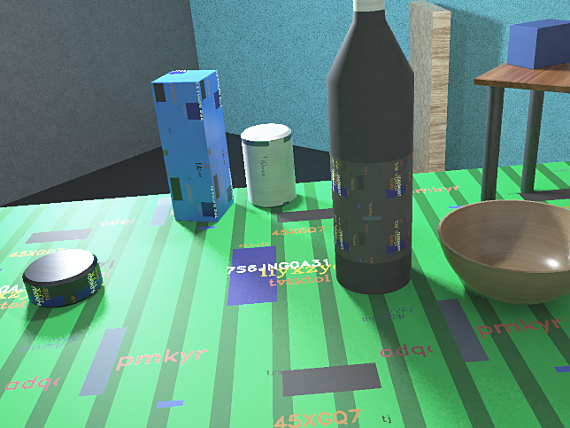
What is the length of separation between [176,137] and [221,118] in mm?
78

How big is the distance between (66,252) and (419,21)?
2411 millimetres

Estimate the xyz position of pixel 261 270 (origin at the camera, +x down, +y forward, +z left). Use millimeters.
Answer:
(69, 733, 29)

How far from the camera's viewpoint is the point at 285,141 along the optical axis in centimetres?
86.5

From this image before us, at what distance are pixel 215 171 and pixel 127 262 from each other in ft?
0.581

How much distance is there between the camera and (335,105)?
0.595 meters

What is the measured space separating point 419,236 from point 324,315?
21.4cm

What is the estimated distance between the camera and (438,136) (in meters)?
2.741

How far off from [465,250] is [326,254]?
0.170 m

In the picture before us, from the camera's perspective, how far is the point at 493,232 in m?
0.708

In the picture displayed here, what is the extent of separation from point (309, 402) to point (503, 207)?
1.143 feet

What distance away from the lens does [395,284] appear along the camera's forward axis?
0.662 meters

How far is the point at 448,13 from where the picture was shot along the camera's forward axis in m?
2.520

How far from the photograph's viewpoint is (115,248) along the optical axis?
819mm

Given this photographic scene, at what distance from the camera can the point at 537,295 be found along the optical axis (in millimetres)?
577

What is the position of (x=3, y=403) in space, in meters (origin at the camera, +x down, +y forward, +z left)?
(0.173, 0.551, 0.257)

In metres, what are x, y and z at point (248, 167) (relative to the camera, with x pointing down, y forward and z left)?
(-0.067, 0.886, 0.054)

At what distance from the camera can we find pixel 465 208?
0.698m
